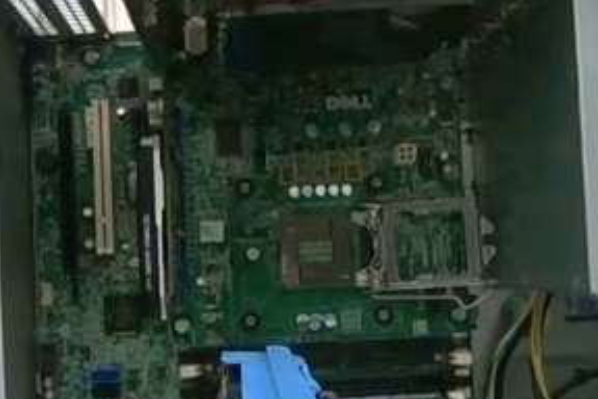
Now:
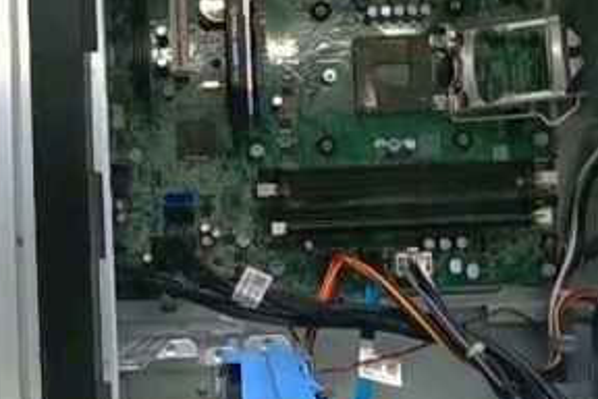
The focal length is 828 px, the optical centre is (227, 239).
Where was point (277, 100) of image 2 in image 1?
[202, 277]
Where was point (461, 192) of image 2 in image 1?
[380, 368]
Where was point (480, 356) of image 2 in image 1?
out of view
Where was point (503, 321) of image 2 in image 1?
out of view
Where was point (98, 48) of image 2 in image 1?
out of view
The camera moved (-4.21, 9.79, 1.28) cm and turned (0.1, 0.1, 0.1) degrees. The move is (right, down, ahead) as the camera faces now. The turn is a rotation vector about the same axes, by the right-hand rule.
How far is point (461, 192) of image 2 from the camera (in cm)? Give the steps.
Same point in image 1: (380, 368)
Lens distortion: small
Without the rotation = (380, 368) rotated by (-0.1, -0.1, -0.1) degrees = (379, 369)
Parallax in y = 369 - 192 = 177 px
Pixels from centre = 369 - 239 = 130 px
Depth = (focal length * move down - pixels from centre * move ahead) / parallax = (828 * 9.79 - 130 * 1.28) / 177 = (8106.12 - 166.4) / 177 = 7939.72 / 177 = 44.9 cm
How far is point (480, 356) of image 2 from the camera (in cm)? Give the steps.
Same point in image 1: out of view, so can't triangulate
Depth: about 38.9 cm
